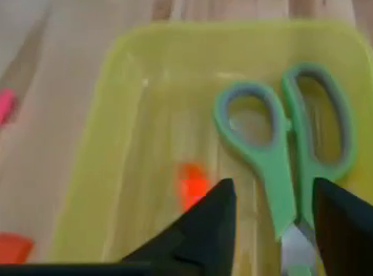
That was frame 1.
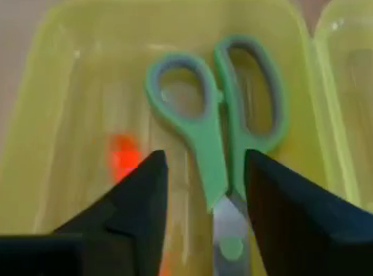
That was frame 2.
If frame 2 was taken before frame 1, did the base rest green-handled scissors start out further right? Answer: no
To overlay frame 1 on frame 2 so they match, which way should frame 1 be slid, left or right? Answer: left
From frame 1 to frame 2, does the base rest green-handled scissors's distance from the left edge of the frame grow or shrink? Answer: shrink
